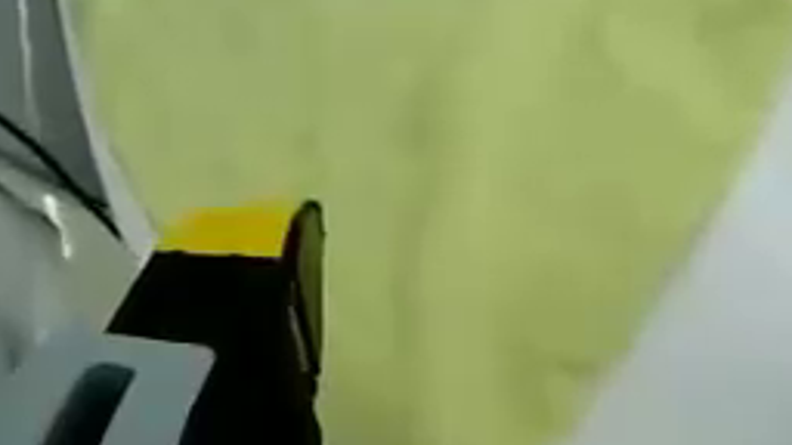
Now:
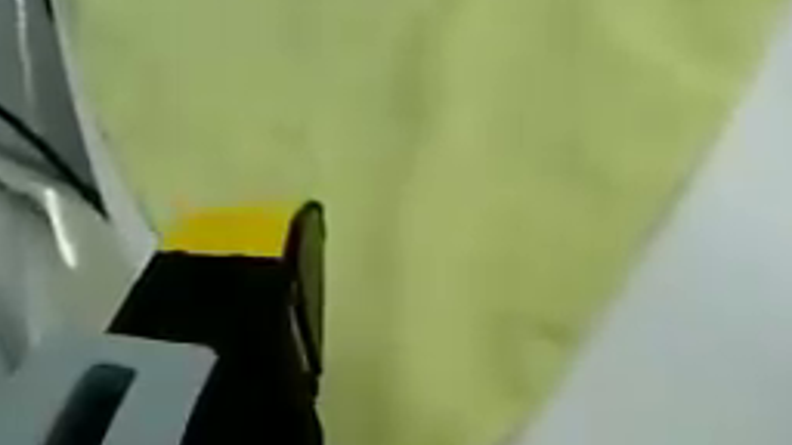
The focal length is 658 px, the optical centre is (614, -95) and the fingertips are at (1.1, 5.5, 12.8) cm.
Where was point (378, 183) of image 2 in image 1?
[397, 210]
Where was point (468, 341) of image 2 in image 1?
[488, 371]
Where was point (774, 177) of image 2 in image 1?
out of view
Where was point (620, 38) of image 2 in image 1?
[638, 68]
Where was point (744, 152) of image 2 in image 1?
[762, 187]
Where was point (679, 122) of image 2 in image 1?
[699, 155]
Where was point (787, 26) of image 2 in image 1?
out of view
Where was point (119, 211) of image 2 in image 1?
[130, 229]
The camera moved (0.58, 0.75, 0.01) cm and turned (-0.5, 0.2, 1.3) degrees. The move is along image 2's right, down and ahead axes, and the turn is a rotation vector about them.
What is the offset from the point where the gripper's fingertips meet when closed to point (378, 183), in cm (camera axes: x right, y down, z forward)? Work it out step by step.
In image 1: (397, 210)
Lens distortion: too large to triangulate
Depth by eye ~ 15.3 cm
Right of the camera ~ -6.1 cm
Down from the camera ~ 7.3 cm
Offset = (right, down, depth) - fingertips = (-6.1, 7.3, 15.3) - (1.1, 5.5, 12.8) = (-7.2, 1.8, 2.5) cm
Between the fingers? no
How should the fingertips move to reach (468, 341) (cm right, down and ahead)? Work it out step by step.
In image 1: (488, 371)
Lens distortion: too large to triangulate
Depth by eye ~ 11.5 cm
Right of the camera ~ -3.1 cm
Down from the camera ~ 9.3 cm
Offset = (right, down, depth) - fingertips = (-3.1, 9.3, 11.5) - (1.1, 5.5, 12.8) = (-4.2, 3.8, -1.3) cm
Between the fingers? no
